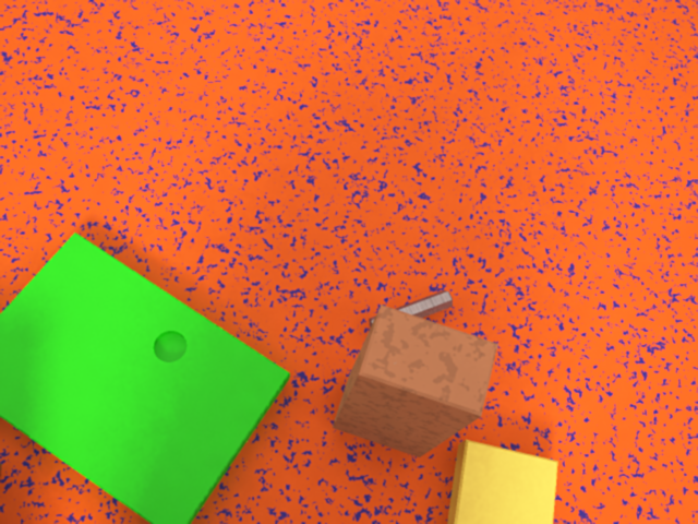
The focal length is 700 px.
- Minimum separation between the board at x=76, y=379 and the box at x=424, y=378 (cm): 2
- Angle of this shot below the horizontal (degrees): 66
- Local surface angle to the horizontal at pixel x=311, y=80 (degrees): 0
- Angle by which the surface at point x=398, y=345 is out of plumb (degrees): 90
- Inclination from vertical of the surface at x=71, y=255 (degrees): 90
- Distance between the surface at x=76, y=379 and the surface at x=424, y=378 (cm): 13
